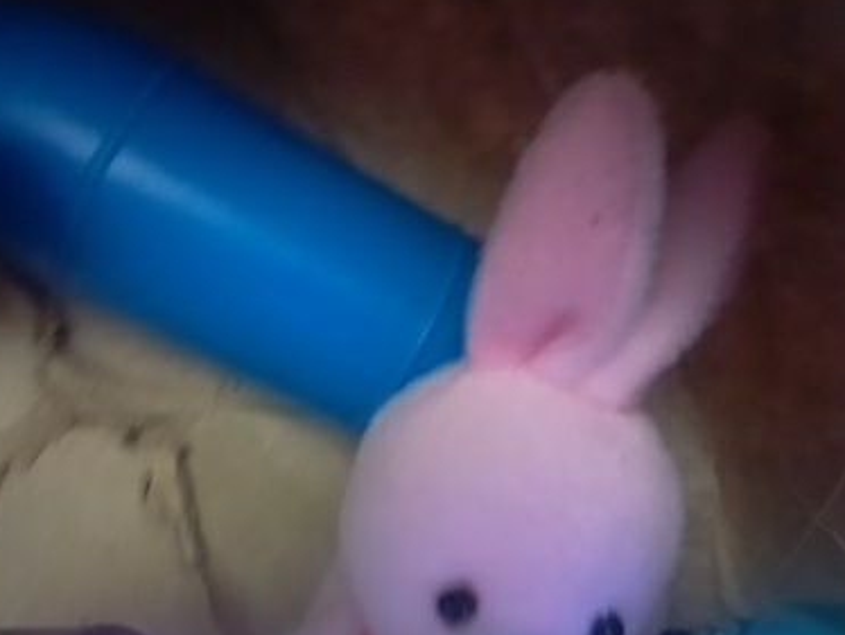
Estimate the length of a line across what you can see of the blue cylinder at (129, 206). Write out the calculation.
Physical span ≈ 3.2 cm
Opposite edges: (84, 298), (196, 73)
Span in pixels = √((196 − 84)² + (298 − 73)²) = 251 px
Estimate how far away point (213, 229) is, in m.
0.09
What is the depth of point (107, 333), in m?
0.11
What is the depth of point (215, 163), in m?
0.09
